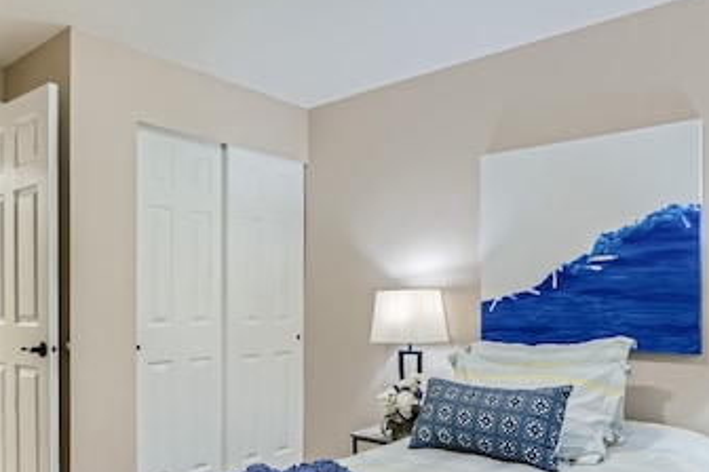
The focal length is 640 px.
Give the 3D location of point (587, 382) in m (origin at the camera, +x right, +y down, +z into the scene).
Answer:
(0.85, 0.54, 2.35)

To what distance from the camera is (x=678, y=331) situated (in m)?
2.68

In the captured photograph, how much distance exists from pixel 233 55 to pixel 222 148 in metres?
0.56

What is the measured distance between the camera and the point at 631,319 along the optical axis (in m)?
2.80

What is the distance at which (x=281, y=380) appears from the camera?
3906 millimetres

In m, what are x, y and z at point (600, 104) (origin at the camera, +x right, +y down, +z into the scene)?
(1.10, -0.58, 3.04)

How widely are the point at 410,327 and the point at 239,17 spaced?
5.41 feet

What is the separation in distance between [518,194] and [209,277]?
170 centimetres

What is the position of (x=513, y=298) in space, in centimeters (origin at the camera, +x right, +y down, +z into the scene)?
(77, 31, 314)

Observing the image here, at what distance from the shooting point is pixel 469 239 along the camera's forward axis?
339cm

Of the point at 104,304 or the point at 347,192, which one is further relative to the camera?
the point at 347,192

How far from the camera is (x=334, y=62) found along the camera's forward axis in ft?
11.4

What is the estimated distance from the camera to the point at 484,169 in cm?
333

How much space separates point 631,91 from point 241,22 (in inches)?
69.0

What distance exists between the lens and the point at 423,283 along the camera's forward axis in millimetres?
3543

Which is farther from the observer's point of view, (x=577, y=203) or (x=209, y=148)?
(x=209, y=148)

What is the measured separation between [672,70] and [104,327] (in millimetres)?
2758

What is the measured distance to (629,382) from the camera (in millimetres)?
2802

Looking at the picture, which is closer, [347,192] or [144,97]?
[144,97]

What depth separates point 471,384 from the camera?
2468 mm

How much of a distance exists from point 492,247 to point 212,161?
1620mm
